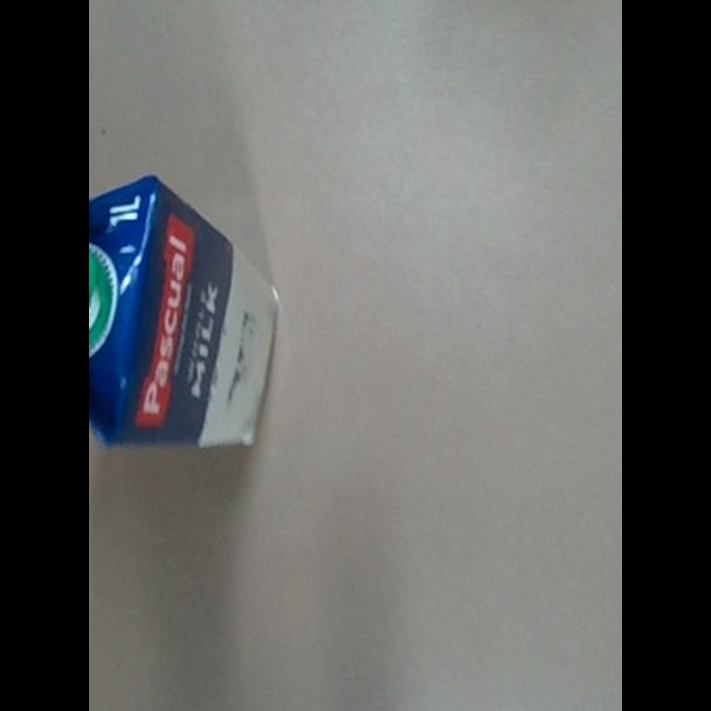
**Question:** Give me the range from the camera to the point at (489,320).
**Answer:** 38.5 cm

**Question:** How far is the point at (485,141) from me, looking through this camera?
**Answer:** 39.2 cm

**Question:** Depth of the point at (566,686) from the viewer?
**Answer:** 37.0 cm

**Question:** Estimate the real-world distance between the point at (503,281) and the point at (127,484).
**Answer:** 20.6 cm

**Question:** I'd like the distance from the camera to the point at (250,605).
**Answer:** 38.2 cm

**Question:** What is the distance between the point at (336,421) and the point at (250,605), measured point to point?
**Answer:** 9.8 cm

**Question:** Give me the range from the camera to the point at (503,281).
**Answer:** 38.6 cm

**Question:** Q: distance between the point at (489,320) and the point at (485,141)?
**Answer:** 8.5 cm

